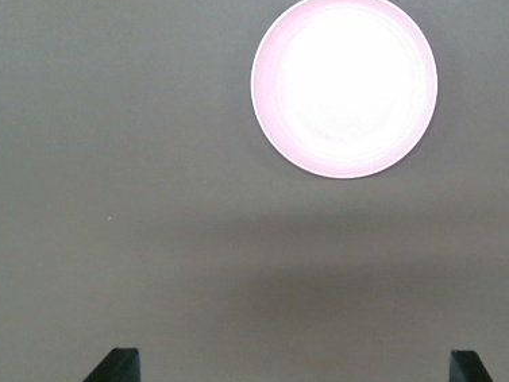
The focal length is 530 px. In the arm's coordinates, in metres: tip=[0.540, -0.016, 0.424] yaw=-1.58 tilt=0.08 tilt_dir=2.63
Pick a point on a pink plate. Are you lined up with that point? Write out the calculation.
Pink plate: at (344, 69)
Spot straight below the gripper: (334, 160)
Error right in the picture ≈ 0.014 m
Error up in the picture ≈ 0.100 m
Picture right, in the arm's axes = (cos(yaw), sin(yaw)) = (cos(-1.58), sin(-1.58)) = (-0.009, -1.000)
Picture up, in the arm's axes = (-sin(yaw), cos(yaw)) = (1.000, -0.009)
Move = error right × picture right + error up × picture up = 0.014 × (-0.009, -1.000) + 0.100 × (1.000, -0.009) = (0.100, -0.015) m
New position = tip + move = (0.540, -0.016) + (0.100, -0.015) = (0.640, -0.031) m
Length of the move = √(0.100² + (-0.015)²) = 0.101 m
Lined up (within 0.02 m)? 0.101 ≥ 0.02, so no
